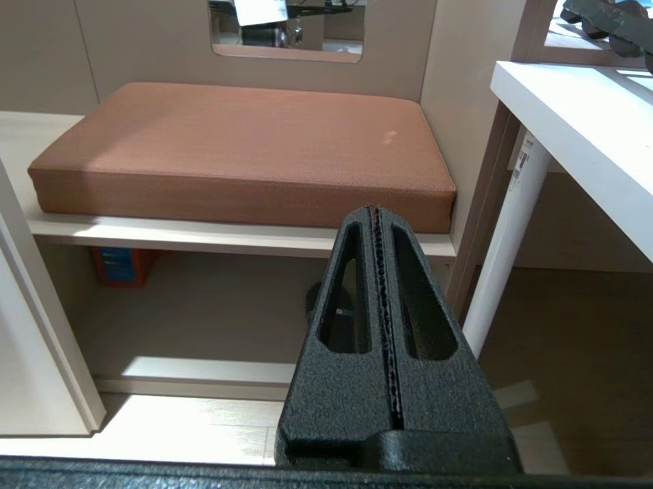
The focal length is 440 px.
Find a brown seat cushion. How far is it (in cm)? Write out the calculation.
Location: (187, 151)
Edge pixels: (51, 144), (445, 165)
Span in the image = sqrt((445 - 51)^2 + (165 - 144)^2) = 395 px
Actual span: about 65.3 cm
Distance = focal length * actual span / span in the image = 440 * 65.3 / 395 = 72.7 cm
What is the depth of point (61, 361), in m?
0.738
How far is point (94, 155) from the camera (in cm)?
70.4
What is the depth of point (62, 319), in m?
0.726
